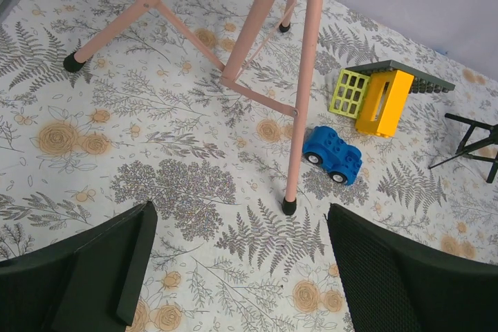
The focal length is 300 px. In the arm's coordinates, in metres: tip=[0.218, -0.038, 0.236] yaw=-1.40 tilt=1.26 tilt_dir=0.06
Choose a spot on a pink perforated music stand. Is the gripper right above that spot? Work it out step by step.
Pink perforated music stand: at (77, 59)
Where the gripper would land: (178, 251)
Offset right in the image ≈ -0.145 m
Offset up in the image ≈ 0.222 m
Image right, in the arm's axes = (cos(yaw), sin(yaw)) = (cos(-1.40), sin(-1.40)) = (0.170, -0.985)
Image up, in the arm's axes = (-sin(yaw), cos(yaw)) = (0.985, 0.170)
Move = offset right · image right + offset up · image up = -0.145 · (0.170, -0.985) + 0.222 · (0.985, 0.170) = (0.194, 0.181) m
New position = tip + move = (0.218, -0.038) + (0.194, 0.181) = (0.412, 0.143) m
Length of the move = √(0.194² + 0.181²) = 0.265 m
Lined up (within 0.02 m)? 0.265 ≥ 0.02, so no
